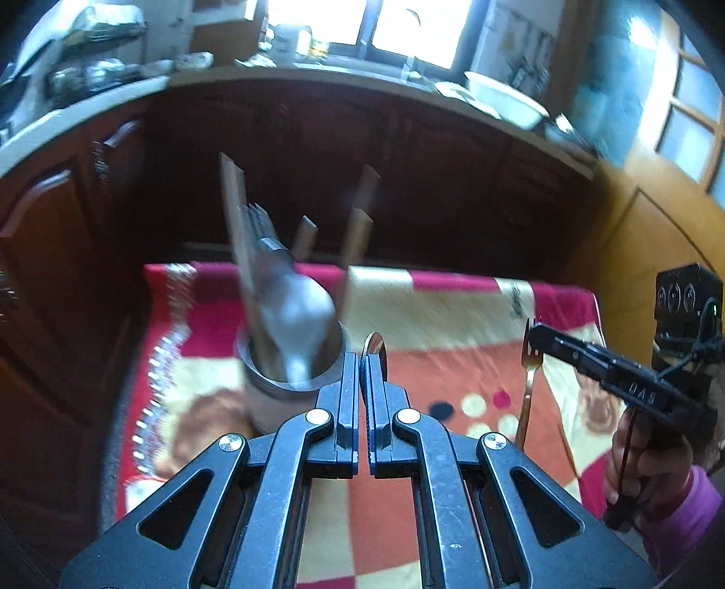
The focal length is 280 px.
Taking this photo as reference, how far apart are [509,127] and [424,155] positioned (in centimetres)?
34.3

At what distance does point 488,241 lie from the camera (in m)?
1.148

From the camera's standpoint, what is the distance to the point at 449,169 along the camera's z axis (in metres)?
0.900

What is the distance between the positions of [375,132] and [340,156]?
0.147 m

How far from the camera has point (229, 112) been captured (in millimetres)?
690

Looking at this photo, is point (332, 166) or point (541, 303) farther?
point (332, 166)

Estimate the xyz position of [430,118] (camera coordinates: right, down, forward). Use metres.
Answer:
(0.233, -0.584, 0.756)

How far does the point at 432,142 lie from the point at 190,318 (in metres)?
0.883

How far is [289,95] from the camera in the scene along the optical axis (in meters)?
0.682

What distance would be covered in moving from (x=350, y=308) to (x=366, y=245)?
0.830 m

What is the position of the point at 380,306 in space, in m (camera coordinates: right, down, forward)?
(0.029, 0.012, 0.368)

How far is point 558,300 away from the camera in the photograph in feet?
1.479

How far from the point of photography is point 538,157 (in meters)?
0.825

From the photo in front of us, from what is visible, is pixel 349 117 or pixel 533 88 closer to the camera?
pixel 349 117

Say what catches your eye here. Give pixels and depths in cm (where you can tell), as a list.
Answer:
- wooden door [657, 236]
- silver spoon [375, 348]
- utensil holder [290, 385]: 17.8 cm
- gold fork [528, 385]

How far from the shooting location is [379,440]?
0.073 m

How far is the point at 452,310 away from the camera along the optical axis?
15.41 inches

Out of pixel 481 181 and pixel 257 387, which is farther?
pixel 481 181
